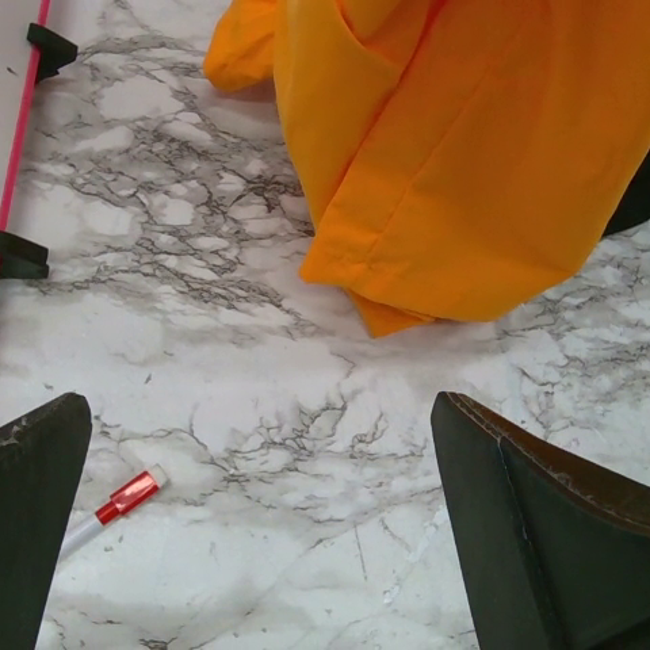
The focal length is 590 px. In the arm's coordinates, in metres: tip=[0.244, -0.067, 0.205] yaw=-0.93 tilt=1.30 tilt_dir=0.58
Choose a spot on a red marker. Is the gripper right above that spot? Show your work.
Red marker: pixel (125, 500)
Spot straight below the gripper: (206, 509)
Gap right in the picture ~ -0.044 m
Gap up in the picture ~ 0.001 m
Picture right, in the arm's axes = (cos(yaw), sin(yaw)) = (cos(-0.93), sin(-0.93)) = (0.598, -0.802)
Picture up, in the arm's axes = (-sin(yaw), cos(yaw)) = (0.802, 0.598)
Move = gap right * picture right + gap up * picture up = -0.044 * (0.598, -0.802) + 0.001 * (0.802, 0.598) = (-0.026, 0.036) m
New position = tip + move = (0.244, -0.067) + (-0.026, 0.036) = (0.218, -0.031) m
Distance to move = sqrt((-0.026)**2 + 0.036**2) = 0.044 m
Lined up (within 0.02 m)? 0.044 >= 0.02, so no
